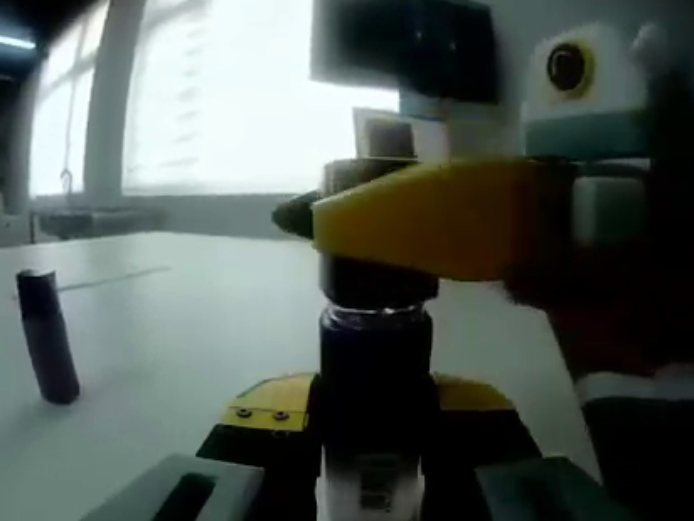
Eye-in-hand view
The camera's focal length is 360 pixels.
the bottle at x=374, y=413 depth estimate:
0.094 m
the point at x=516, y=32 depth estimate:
0.955 m
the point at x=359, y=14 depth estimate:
0.841 m
